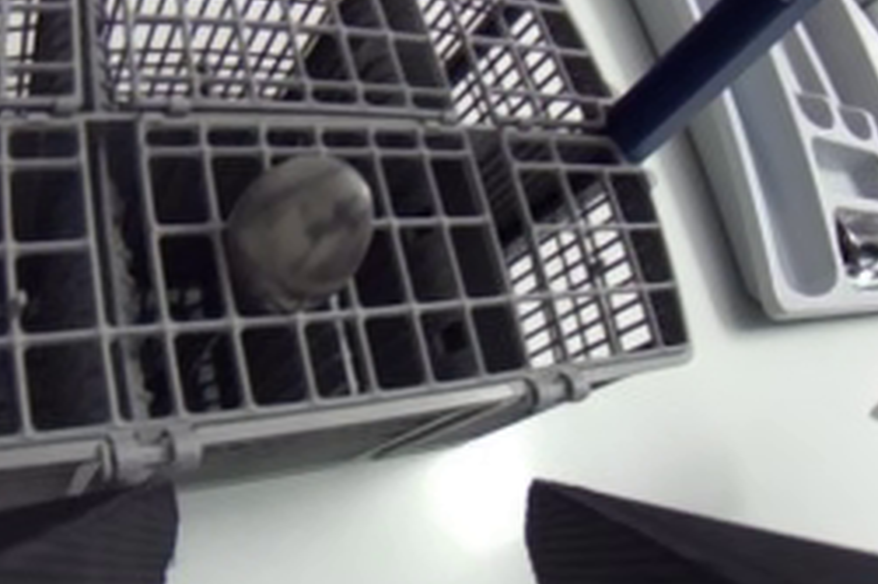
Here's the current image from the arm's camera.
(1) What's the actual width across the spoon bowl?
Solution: To grasp the spoon bowl, the gripper must open about 28 mm.
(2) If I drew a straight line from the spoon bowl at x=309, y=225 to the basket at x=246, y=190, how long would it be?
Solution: As the crow flies, the spoon bowl to the basket is 19 mm.
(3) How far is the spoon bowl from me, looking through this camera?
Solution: The camera sees the spoon bowl at a depth of 155 mm.
